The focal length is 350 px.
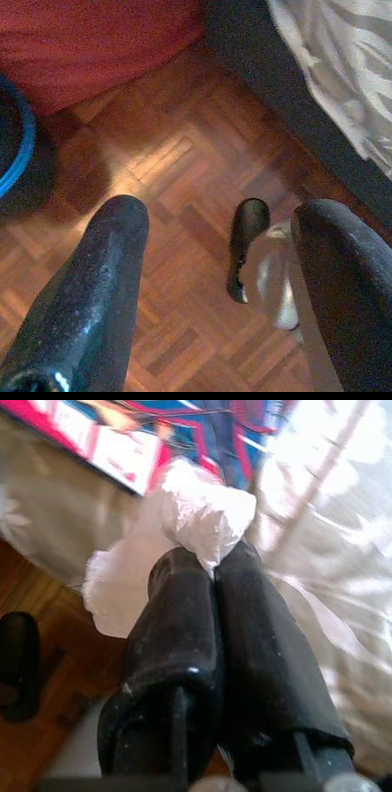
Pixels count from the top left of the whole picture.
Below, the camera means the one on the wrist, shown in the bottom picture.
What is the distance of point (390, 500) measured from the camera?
0.302 m

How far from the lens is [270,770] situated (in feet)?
0.225

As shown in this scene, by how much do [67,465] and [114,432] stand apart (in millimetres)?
45

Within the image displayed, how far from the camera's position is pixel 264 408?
277 mm

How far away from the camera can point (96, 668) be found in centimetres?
69.0

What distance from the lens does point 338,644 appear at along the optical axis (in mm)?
303

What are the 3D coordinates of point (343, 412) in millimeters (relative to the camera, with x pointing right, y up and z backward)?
(126, 157, -295)

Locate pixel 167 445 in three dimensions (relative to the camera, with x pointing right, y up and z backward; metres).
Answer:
(-0.021, 0.113, -0.262)

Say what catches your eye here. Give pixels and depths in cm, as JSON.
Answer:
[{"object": "colourful book", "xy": [153, 427], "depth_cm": 26.1}, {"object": "crumpled white tissue", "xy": [179, 527], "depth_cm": 8.7}]

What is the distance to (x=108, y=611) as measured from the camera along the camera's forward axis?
11.2cm

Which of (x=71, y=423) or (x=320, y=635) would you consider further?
(x=320, y=635)

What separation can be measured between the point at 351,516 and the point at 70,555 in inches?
9.52

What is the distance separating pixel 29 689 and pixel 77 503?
522 mm

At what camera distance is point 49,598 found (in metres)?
0.689

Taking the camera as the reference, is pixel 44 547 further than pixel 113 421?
Yes

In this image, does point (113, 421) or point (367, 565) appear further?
point (367, 565)

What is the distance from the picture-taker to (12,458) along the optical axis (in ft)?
0.877

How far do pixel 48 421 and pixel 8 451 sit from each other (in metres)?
0.043
